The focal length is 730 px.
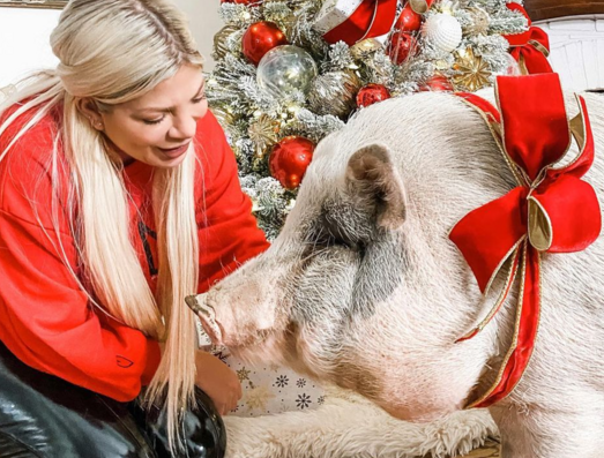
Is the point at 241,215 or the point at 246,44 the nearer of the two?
the point at 241,215

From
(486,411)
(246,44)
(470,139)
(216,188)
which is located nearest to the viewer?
(470,139)

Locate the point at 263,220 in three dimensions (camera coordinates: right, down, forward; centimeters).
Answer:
(-8, -2, 149)

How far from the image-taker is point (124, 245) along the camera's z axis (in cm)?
91

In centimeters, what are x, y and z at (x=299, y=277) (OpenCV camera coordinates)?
(0, 4, 67)

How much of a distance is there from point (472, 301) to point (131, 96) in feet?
1.46

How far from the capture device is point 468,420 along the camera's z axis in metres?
1.25

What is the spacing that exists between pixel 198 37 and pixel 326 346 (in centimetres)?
167

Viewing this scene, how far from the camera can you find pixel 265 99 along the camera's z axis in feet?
4.91

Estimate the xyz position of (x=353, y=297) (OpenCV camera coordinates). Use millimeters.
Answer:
(45, 60, 643)

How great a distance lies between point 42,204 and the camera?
85 centimetres

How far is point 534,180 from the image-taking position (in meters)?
0.61

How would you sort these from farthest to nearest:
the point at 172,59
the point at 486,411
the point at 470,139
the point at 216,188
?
the point at 486,411, the point at 216,188, the point at 172,59, the point at 470,139

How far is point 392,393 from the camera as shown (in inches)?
25.9

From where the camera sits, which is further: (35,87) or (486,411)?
(486,411)

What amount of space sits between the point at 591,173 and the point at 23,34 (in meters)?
1.83

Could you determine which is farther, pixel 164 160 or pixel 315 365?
pixel 164 160

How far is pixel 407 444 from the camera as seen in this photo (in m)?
1.20

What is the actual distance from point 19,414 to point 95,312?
0.50ft

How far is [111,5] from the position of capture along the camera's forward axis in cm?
82

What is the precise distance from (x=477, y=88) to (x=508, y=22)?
201mm

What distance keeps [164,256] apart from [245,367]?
0.42 m

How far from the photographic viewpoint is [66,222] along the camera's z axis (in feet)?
2.91
